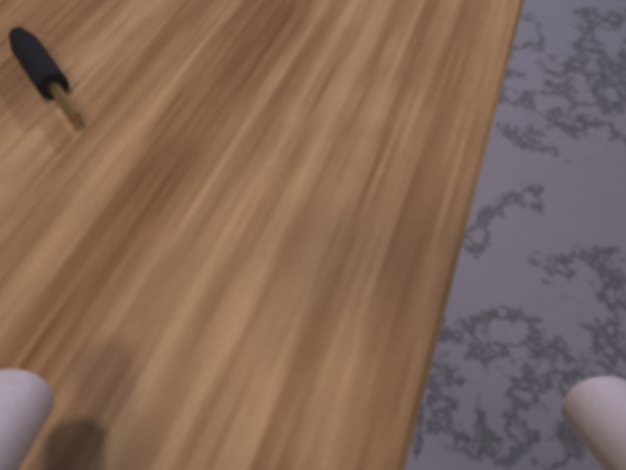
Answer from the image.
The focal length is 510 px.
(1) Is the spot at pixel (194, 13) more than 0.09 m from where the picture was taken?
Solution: Yes
